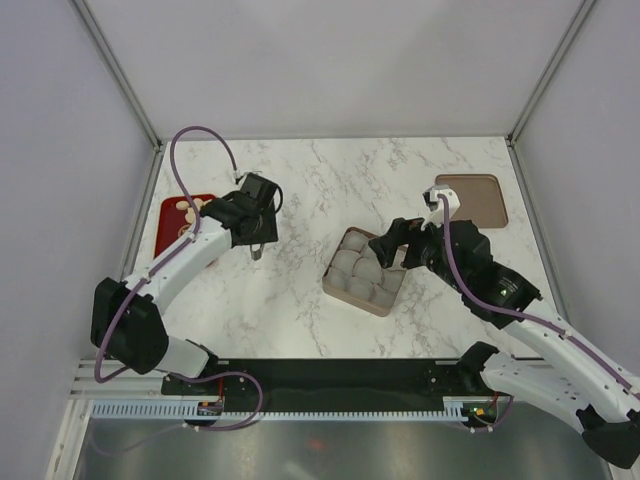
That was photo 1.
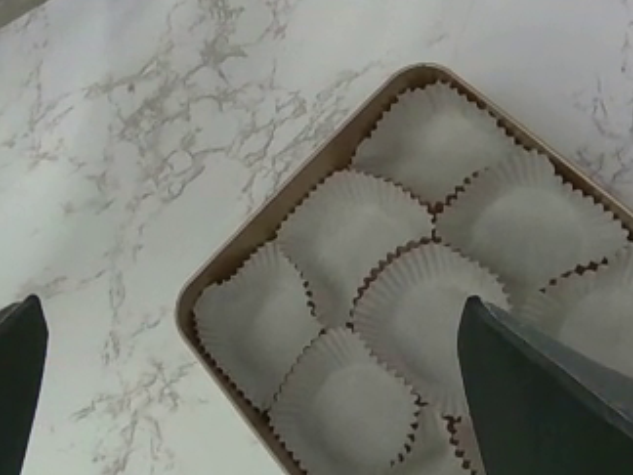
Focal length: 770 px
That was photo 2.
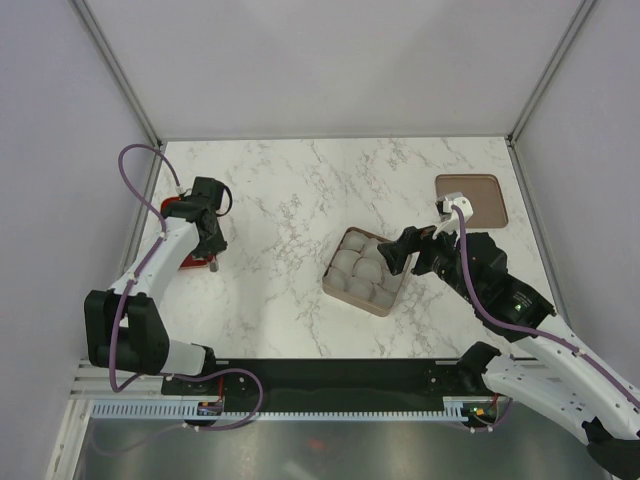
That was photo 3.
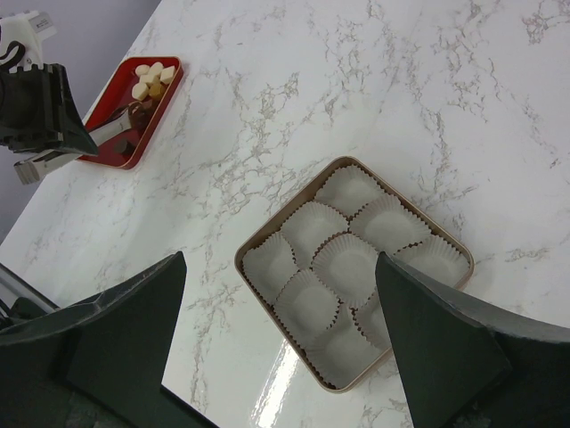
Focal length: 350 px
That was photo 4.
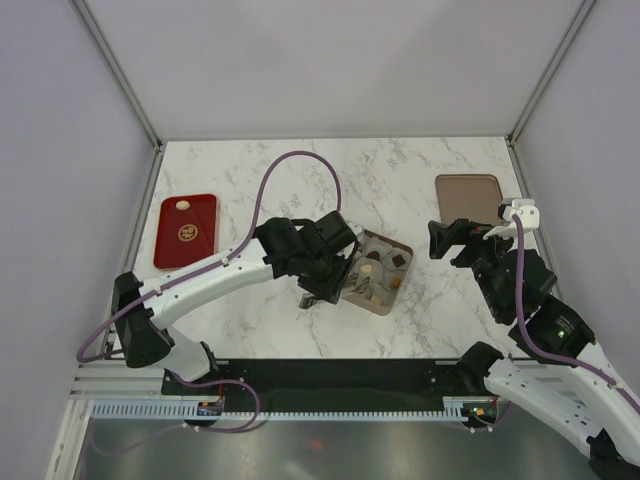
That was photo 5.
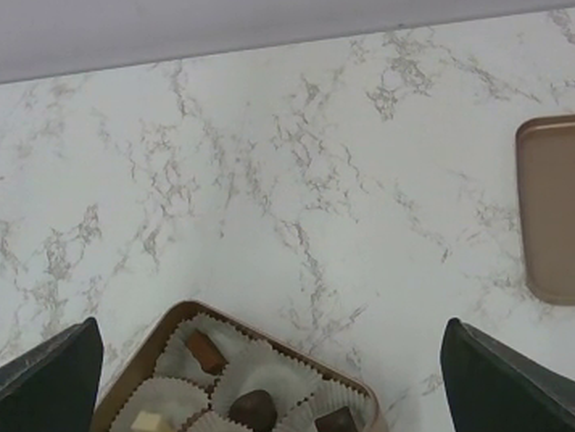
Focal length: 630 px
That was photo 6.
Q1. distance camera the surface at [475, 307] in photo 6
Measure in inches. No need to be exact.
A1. about 19 inches

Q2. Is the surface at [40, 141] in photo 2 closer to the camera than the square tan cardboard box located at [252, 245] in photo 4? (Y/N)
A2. N

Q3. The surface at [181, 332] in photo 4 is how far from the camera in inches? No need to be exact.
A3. about 18 inches

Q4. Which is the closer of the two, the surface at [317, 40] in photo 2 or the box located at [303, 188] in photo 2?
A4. the box located at [303, 188] in photo 2

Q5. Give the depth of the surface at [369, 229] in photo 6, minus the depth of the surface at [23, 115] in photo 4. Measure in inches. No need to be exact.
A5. 7 inches

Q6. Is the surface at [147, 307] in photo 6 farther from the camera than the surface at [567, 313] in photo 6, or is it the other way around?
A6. the surface at [147, 307] in photo 6

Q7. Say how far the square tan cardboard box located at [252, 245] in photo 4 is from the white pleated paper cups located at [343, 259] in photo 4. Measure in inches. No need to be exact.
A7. about 4 inches

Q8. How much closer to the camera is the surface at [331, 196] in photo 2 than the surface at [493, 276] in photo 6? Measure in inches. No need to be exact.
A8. 4 inches

